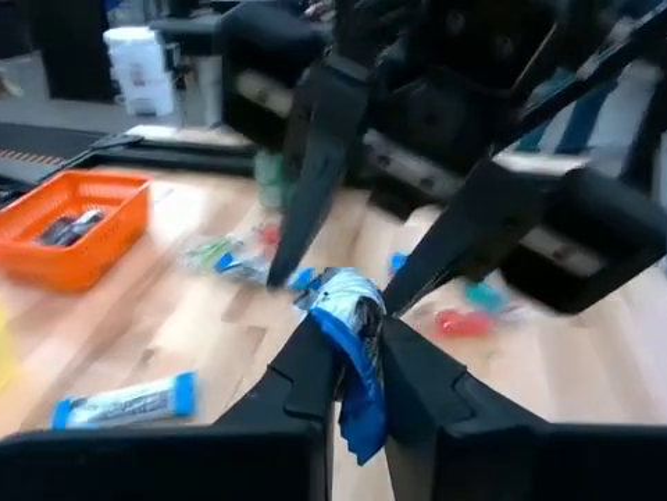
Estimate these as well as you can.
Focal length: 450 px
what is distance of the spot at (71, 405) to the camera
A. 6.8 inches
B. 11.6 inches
B
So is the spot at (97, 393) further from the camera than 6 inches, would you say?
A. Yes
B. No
A
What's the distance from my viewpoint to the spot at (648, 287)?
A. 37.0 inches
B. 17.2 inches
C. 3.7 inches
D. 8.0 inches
B
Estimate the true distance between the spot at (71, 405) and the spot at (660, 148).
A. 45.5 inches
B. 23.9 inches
B
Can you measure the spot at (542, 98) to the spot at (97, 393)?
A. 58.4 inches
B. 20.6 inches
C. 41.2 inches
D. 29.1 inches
B
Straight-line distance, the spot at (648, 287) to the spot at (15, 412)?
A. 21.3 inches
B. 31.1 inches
A
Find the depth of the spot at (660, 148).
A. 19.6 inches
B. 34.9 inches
A
